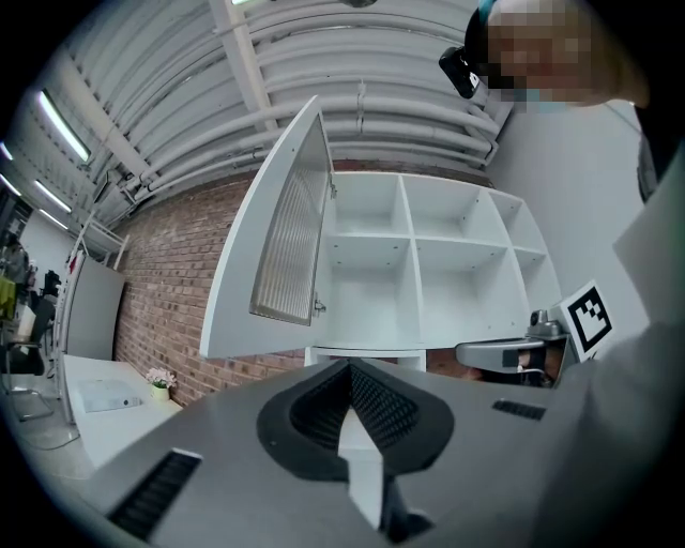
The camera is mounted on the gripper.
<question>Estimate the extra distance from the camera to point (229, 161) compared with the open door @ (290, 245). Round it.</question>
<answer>~73 cm</answer>
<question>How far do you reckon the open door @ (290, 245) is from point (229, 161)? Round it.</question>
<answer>~143 cm</answer>
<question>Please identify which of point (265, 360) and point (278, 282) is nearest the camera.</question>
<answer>point (278, 282)</answer>
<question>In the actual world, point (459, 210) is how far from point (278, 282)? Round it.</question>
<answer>~89 cm</answer>
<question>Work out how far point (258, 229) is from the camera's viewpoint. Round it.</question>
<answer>~18 cm</answer>
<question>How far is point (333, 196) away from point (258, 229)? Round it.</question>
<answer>~49 cm</answer>
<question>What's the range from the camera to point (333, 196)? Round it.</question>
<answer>~59 cm</answer>
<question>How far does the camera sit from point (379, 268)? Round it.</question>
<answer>~68 cm</answer>
